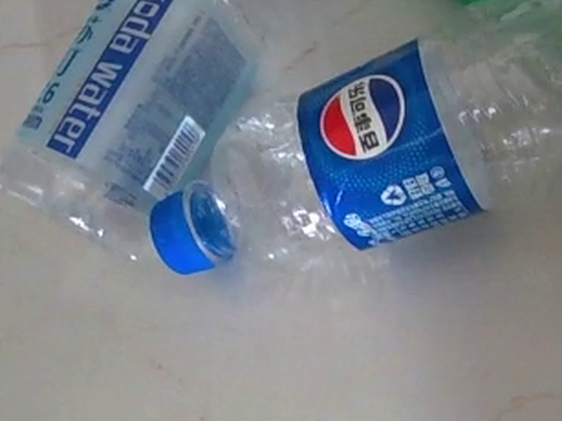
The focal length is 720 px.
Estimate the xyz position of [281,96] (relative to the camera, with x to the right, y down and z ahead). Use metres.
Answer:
(0.000, -0.047, 0.300)

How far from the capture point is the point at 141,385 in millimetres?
270

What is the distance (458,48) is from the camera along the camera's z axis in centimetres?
20.3

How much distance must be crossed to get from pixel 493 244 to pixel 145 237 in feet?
0.417

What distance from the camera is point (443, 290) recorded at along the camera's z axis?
23.8 centimetres

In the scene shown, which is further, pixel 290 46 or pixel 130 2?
pixel 290 46

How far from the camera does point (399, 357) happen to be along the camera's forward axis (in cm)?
23.5

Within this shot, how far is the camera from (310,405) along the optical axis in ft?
0.789

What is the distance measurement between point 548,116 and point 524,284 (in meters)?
0.062

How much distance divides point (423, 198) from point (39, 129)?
0.472ft

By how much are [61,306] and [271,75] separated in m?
0.131

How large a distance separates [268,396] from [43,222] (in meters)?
0.142

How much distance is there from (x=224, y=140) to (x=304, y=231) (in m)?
0.050

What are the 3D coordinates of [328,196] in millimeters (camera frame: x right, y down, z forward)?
(14, -4, 215)

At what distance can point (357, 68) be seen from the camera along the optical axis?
0.224 meters

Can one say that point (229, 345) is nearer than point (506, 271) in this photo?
No

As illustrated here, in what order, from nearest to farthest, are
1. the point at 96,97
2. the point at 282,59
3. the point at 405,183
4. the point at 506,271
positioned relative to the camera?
the point at 405,183 → the point at 506,271 → the point at 96,97 → the point at 282,59

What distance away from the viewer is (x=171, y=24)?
10.39 inches

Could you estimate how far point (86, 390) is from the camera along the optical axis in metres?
0.279

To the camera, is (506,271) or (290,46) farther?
(290,46)

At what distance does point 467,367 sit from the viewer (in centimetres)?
22.5

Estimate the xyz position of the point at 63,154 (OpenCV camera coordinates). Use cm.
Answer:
(-7.7, -1.9, 25.6)

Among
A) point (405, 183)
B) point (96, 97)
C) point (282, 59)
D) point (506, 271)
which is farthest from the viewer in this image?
point (282, 59)
